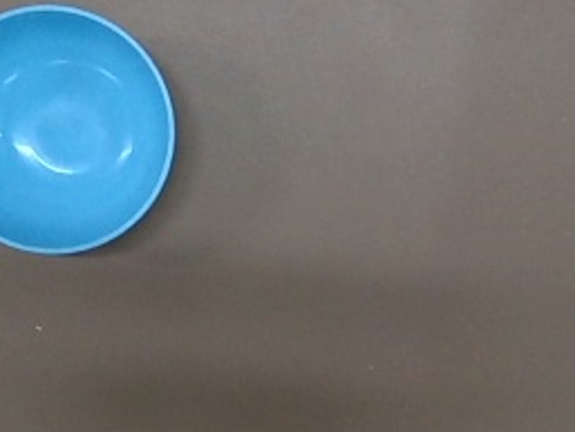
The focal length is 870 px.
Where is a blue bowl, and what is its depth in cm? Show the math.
Pixel: (52, 128)
Opposite edges: (52, 5), (52, 254)
Span in pixels = 254 - 5 = 249 px
True span ≈ 13.8 cm
Depth = focal length · true span / span in pixels = 870 · 13.8 / 249 = 48.2 cm
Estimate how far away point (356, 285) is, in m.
0.537
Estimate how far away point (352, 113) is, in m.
0.525
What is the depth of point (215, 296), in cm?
53.6
